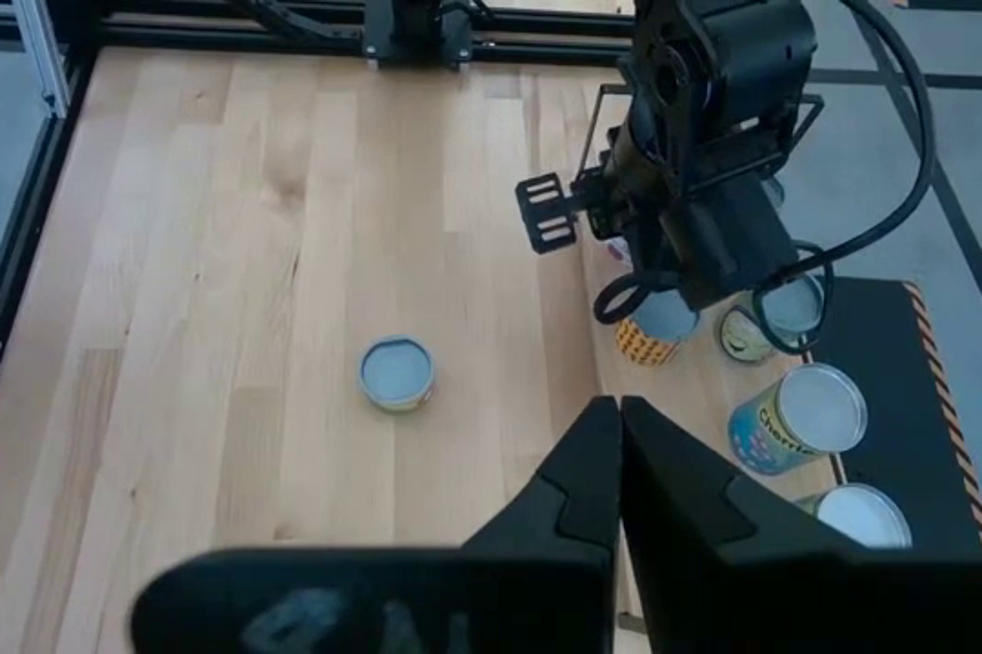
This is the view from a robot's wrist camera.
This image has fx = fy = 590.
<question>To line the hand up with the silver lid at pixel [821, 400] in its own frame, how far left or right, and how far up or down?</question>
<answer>Right: 18.6cm; down: 15.1cm.</answer>
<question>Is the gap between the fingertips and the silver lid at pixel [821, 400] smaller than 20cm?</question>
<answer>No.</answer>
